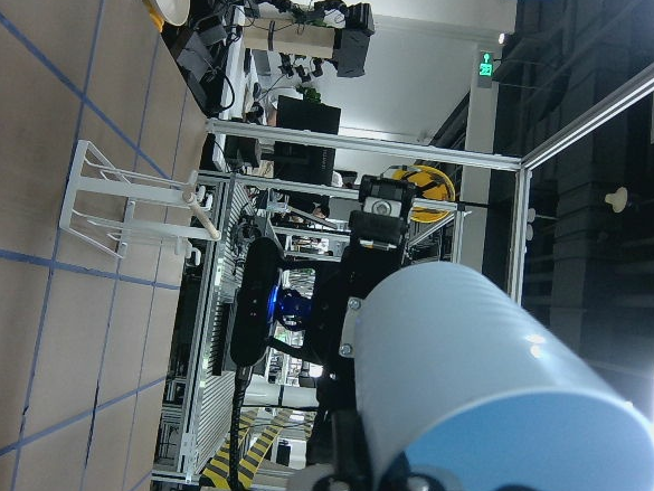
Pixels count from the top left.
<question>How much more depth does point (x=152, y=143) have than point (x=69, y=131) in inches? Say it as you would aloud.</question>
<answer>Fourteen inches.</answer>
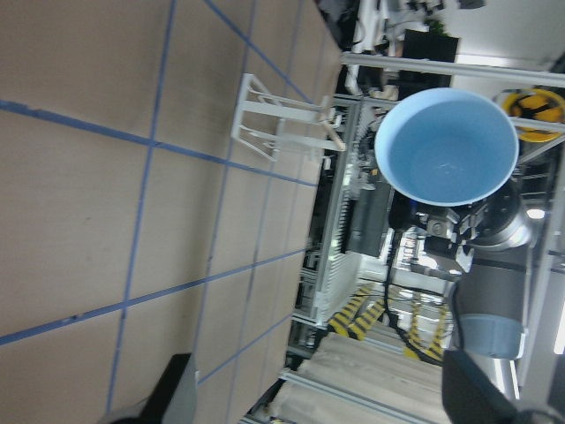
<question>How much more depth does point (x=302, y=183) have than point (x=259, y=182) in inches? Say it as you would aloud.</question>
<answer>Thirteen inches.</answer>
